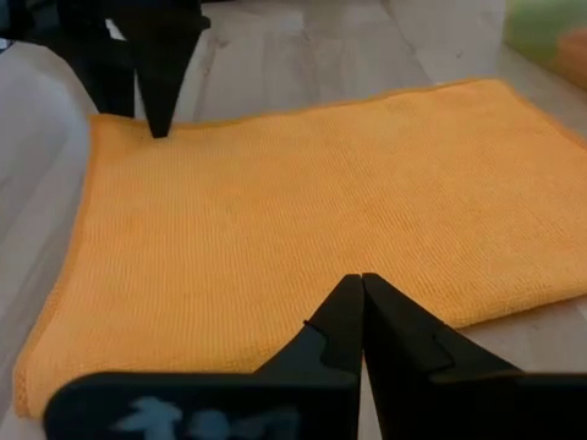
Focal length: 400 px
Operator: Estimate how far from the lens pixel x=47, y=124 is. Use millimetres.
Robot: 319 millimetres
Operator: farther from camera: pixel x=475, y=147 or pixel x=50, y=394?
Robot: Pixel x=475, y=147
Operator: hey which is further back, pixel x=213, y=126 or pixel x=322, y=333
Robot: Pixel x=213, y=126
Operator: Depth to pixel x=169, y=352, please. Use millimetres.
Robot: 165 millimetres
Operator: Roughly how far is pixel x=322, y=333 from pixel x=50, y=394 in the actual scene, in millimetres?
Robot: 140 millimetres
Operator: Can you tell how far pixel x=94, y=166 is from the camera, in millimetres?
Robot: 264 millimetres
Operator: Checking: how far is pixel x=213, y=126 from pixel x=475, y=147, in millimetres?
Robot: 183 millimetres
